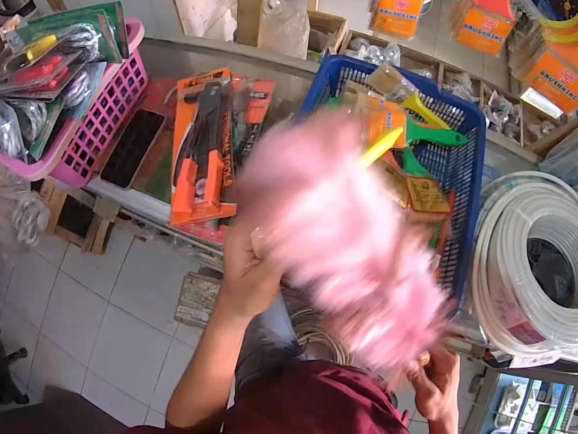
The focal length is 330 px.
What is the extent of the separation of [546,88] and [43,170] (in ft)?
2.28

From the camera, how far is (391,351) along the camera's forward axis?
25.1 centimetres

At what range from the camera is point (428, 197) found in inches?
16.58

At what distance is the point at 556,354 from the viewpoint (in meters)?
0.39

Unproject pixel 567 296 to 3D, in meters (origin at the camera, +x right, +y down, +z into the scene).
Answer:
(0.411, 0.118, 0.339)

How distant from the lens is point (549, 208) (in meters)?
0.35

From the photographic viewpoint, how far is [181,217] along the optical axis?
0.43 meters

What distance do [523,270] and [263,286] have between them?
31.1 cm

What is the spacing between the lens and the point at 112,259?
1.49 meters

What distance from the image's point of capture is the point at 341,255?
20.7cm

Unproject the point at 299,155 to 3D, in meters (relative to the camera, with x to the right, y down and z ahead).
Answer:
(0.006, -0.037, 0.191)

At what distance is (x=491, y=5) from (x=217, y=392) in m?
0.53

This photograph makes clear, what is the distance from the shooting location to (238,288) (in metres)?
0.25

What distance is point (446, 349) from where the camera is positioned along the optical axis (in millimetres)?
313

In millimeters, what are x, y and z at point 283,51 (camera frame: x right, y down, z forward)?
(-17, -407, 727)
